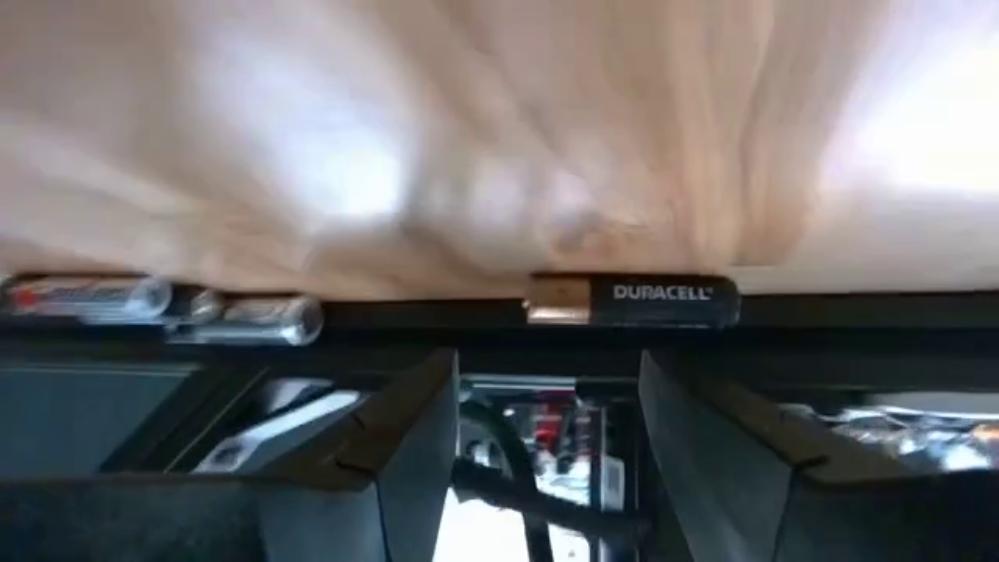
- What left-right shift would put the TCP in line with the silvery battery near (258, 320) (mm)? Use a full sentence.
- Measured left/right from the fingertips, the silvery battery near (258, 320) sits 84 mm left.
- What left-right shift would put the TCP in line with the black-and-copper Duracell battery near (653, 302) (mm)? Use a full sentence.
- Measured left/right from the fingertips, the black-and-copper Duracell battery near (653, 302) sits 20 mm right.
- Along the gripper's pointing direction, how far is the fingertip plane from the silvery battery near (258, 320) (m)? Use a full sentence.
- Measured along the approach axis, the fingertips are short of the silvery battery near (258, 320) by 0.039 m.
